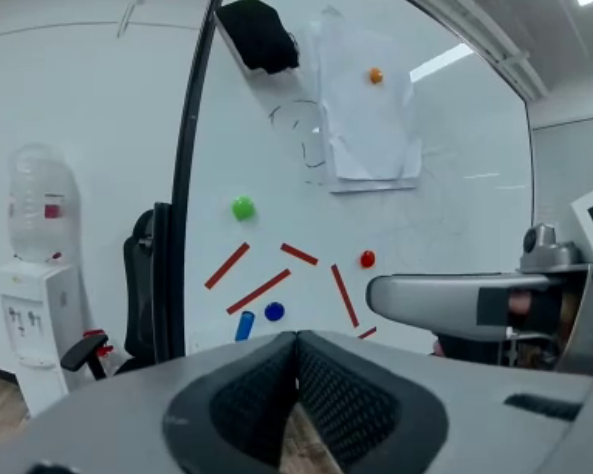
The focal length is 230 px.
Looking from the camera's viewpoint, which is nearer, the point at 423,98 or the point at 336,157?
the point at 336,157

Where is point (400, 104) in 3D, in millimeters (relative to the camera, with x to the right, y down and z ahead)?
(200, -250, 384)

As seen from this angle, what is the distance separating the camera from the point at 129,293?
929mm

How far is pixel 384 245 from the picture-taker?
40.3cm

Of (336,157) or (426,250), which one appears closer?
(336,157)

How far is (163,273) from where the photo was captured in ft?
0.884

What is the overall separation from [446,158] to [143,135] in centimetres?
120.8

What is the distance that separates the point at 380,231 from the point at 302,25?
0.378 metres

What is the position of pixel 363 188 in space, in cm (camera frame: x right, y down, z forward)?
(10.9, -7.9, 36.7)

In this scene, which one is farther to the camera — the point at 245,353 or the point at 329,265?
the point at 329,265

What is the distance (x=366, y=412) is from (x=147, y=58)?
1.487 meters

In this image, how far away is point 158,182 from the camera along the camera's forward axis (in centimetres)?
97.9

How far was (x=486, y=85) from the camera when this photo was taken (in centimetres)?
52.2

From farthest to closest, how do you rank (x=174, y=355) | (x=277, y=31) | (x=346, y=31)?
1. (x=346, y=31)
2. (x=174, y=355)
3. (x=277, y=31)

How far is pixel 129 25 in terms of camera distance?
0.802m

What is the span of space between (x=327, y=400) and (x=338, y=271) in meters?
0.291

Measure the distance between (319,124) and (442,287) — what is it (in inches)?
11.83

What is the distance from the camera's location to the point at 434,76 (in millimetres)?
424

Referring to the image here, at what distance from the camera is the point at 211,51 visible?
0.260 meters

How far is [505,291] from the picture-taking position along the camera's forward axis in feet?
0.296

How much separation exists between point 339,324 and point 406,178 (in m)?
0.288

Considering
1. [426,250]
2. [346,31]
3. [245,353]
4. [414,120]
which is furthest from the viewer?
[426,250]

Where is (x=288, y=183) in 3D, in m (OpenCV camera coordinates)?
(-0.011, -0.076, 0.326)
